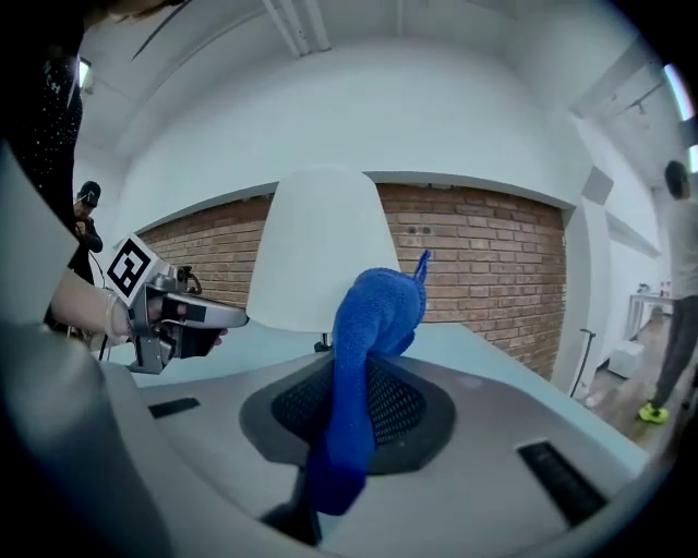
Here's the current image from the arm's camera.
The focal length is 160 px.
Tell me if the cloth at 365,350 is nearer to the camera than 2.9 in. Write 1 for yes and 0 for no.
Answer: 0
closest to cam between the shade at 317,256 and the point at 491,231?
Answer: shade at 317,256
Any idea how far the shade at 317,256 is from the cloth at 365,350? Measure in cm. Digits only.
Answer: 8.9
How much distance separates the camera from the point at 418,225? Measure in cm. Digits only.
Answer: 74.5
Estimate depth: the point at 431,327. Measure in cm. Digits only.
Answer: 68.5
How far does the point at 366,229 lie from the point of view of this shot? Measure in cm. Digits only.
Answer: 16.3
